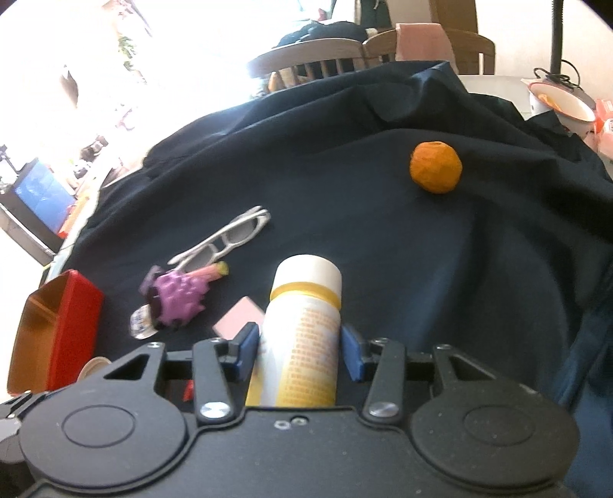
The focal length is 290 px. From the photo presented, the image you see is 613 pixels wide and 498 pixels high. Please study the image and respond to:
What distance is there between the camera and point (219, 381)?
0.069m

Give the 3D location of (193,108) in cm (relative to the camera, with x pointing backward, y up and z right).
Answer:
(-301.0, 192.3, -135.1)

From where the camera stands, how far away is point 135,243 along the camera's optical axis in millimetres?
352

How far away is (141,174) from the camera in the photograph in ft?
1.450

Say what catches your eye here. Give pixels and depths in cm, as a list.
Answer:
- bottle (302,329): 12.1 cm

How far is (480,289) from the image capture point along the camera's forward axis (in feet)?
0.622

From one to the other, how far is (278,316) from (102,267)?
0.367m

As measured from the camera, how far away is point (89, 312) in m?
0.302

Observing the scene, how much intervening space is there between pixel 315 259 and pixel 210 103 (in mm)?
3501

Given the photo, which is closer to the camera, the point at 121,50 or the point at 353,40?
the point at 353,40

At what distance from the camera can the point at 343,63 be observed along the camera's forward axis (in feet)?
2.498

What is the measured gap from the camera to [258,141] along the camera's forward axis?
0.326 meters

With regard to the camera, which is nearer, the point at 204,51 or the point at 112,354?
the point at 112,354

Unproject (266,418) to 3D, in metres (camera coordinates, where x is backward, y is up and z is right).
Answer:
(-0.055, -0.034, -0.008)

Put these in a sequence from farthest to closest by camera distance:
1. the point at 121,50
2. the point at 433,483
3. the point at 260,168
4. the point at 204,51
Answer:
1. the point at 204,51
2. the point at 121,50
3. the point at 260,168
4. the point at 433,483

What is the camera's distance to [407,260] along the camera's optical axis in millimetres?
224

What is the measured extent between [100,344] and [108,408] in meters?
0.314

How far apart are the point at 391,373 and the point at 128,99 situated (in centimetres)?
423.6
